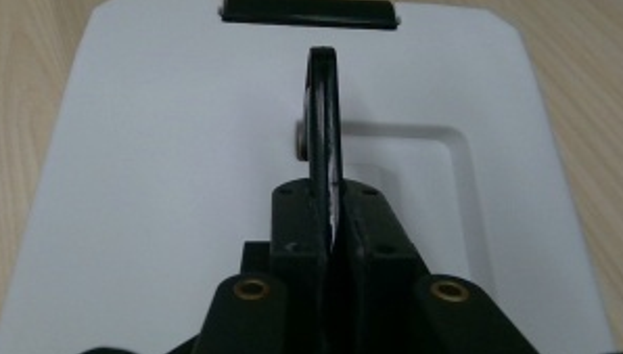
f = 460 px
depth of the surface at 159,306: 11.1cm
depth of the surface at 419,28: 18.4cm
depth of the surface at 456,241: 14.9cm
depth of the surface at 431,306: 6.7cm
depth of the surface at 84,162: 14.8cm
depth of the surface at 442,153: 16.8cm
